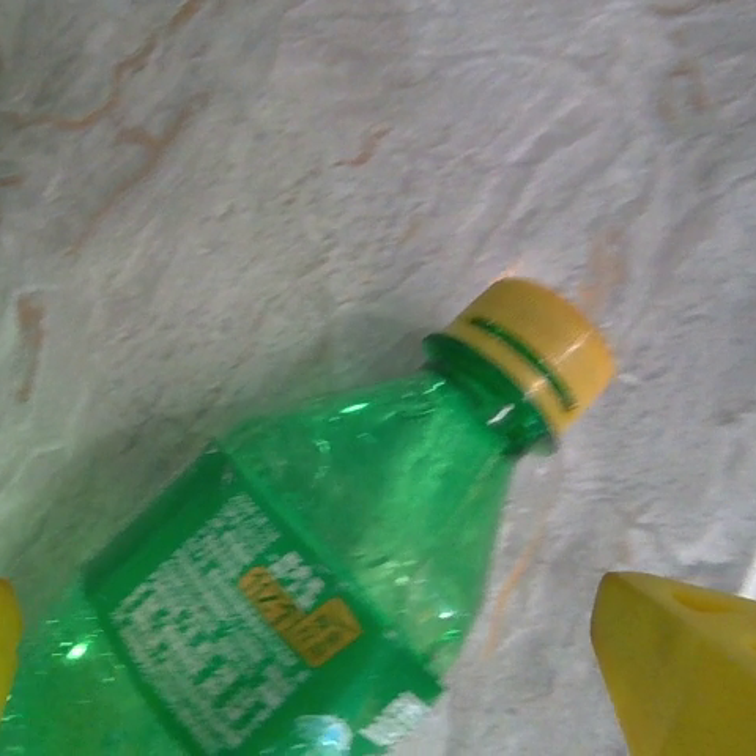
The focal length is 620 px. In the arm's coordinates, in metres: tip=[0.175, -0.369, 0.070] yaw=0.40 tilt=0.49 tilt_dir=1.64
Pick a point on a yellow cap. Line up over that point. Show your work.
Yellow cap: pixel (518, 323)
Spot straight below the gripper: (298, 601)
Offset right in the picture ≈ 0.042 m
Offset up in the picture ≈ 0.045 m
Picture right, in the arm's axes = (cos(yaw), sin(yaw)) = (cos(0.40), sin(0.40)) = (0.921, 0.389)
Picture up, in the arm's axes = (-sin(yaw), cos(yaw)) = (-0.389, 0.921)
Move = offset right × picture right + offset up × picture up = 0.042 × (0.921, 0.389) + 0.045 × (-0.389, 0.921) = (0.021, 0.058) m
New position = tip + move = (0.175, -0.369) + (0.021, 0.058) = (0.196, -0.311) m
Length of the move = √(0.021² + 0.058²) = 0.062 m
Lined up to begin with (within 0.02 m)? 0.062 ≥ 0.02, so no
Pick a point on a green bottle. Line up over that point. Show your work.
Green bottle: pixel (284, 607)
Spot straight below the gripper: (298, 601)
Offset right in the picture ≈ -0.002 m
Offset up in the picture ≈ 0.000 m
Picture right, in the arm's axes = (cos(yaw), sin(yaw)) = (cos(0.40), sin(0.40)) = (0.921, 0.389)
Picture up, in the arm's axes = (-sin(yaw), cos(yaw)) = (-0.389, 0.921)
Move = offset right × picture right + offset up × picture up = -0.002 × (0.921, 0.389) + 0.000 × (-0.389, 0.921) = (-0.002, -0.001) m
New position = tip + move = (0.175, -0.369) + (-0.002, -0.001) = (0.173, -0.370) m
Length of the move = √((-0.002)² + (-0.001)²) = 0.002 m
Lined up to begin with (within 0.02 m)? 0.002 < 0.02, so yes
